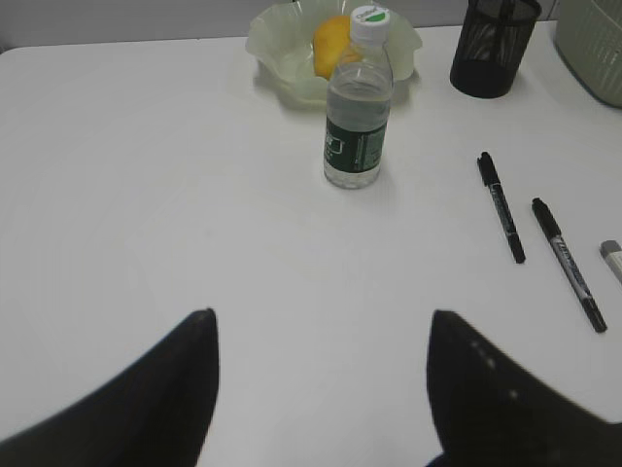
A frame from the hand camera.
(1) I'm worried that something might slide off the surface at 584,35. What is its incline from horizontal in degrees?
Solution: ~86 degrees.
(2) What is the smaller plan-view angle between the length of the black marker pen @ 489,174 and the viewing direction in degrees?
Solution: ~5 degrees.
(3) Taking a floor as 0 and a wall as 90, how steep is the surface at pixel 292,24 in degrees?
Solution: ~51 degrees.
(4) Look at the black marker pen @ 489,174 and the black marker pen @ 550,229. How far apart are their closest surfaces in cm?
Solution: ~2.4 cm.
